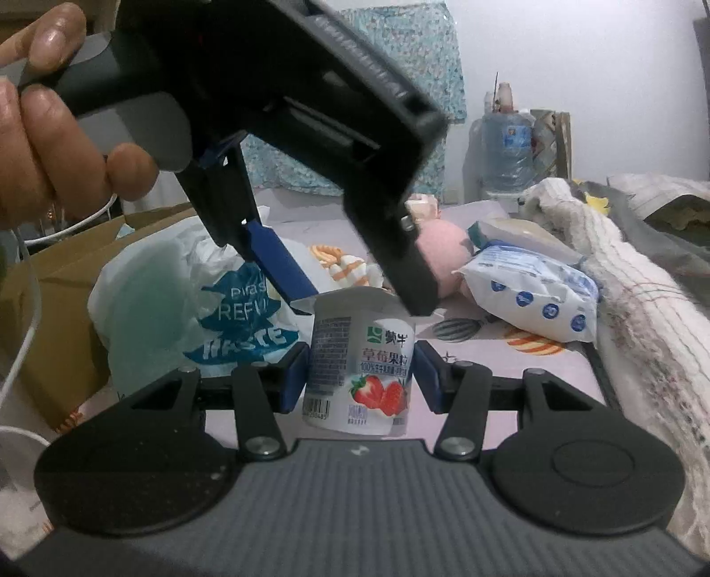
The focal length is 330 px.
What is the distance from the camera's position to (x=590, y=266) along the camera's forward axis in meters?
0.258

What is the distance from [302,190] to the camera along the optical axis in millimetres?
1825

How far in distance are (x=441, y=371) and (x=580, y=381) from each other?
0.164m

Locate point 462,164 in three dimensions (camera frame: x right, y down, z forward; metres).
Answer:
(0.526, -0.562, 1.615)

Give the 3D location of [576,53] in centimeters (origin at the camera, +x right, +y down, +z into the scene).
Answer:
(111.6, -113.4, 116.7)

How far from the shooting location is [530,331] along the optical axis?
0.230 m

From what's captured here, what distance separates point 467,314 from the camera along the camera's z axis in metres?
0.284

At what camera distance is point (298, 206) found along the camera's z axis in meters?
1.906

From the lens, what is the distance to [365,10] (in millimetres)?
1400

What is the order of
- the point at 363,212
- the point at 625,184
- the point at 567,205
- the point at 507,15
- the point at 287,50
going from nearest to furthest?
1. the point at 287,50
2. the point at 363,212
3. the point at 567,205
4. the point at 625,184
5. the point at 507,15

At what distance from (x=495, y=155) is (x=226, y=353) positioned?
1518 mm

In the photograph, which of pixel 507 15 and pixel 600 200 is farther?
pixel 507 15

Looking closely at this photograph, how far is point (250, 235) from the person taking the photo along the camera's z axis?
16.2 centimetres

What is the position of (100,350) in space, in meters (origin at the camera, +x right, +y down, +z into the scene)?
(-0.235, 0.071, 0.227)

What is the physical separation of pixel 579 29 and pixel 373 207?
1.981 metres

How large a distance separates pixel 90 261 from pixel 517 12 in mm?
1949

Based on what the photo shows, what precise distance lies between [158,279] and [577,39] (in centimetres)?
199.4

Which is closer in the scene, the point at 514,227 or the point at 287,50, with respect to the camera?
the point at 287,50

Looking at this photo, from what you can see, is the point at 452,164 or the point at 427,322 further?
the point at 452,164

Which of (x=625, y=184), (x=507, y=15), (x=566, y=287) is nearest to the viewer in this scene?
(x=566, y=287)

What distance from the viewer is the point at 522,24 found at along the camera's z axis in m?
1.203

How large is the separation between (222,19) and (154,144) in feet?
0.158

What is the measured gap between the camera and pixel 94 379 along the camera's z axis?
0.216 meters
